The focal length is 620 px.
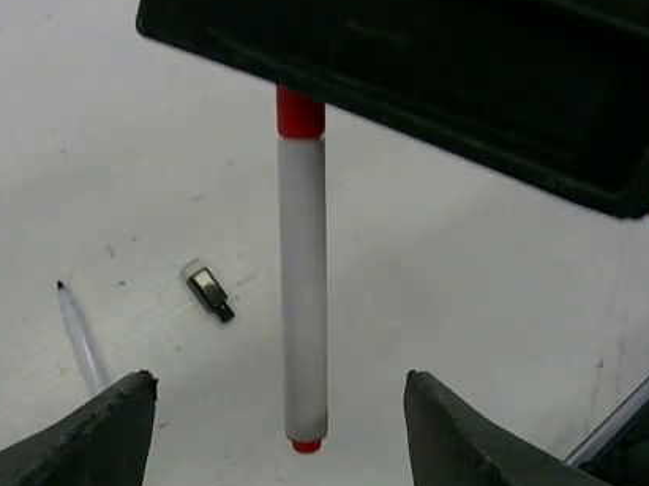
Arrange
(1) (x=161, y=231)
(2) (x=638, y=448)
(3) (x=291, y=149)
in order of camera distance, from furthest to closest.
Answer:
1. (2) (x=638, y=448)
2. (1) (x=161, y=231)
3. (3) (x=291, y=149)

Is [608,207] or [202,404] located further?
[202,404]

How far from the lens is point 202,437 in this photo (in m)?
0.334

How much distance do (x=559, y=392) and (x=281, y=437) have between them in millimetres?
204

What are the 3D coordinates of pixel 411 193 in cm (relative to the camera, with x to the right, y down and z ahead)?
(6.1, -3.4, 43.6)

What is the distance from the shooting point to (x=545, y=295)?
448 millimetres

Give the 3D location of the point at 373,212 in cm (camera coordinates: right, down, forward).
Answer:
(3.3, -2.0, 42.1)

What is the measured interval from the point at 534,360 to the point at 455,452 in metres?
0.350

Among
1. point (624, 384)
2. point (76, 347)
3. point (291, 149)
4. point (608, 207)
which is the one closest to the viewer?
point (608, 207)

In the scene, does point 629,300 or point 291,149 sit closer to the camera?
point 291,149

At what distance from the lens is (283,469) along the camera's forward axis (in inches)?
13.49

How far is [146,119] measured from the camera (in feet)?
1.266

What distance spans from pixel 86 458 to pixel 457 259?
360 mm

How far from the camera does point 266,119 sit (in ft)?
1.363

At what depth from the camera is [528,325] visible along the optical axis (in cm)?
43.3

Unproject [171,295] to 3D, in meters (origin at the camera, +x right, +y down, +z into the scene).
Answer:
(-0.088, 0.031, 0.354)

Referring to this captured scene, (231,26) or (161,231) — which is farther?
(161,231)

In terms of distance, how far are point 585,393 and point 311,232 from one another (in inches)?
15.10

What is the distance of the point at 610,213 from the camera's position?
89 millimetres

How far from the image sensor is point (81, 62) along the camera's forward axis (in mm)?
384

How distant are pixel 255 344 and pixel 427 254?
138 mm

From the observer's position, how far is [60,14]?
1.280 ft

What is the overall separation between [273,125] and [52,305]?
18.1 cm
